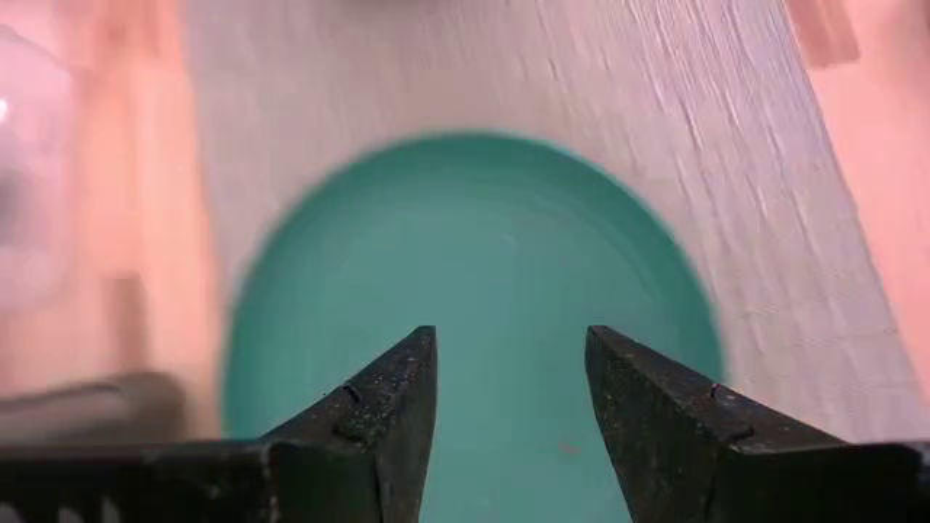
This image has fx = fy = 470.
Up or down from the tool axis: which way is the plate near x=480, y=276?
down

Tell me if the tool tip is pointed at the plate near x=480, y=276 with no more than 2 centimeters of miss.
no

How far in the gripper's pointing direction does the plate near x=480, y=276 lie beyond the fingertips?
14.5 centimeters

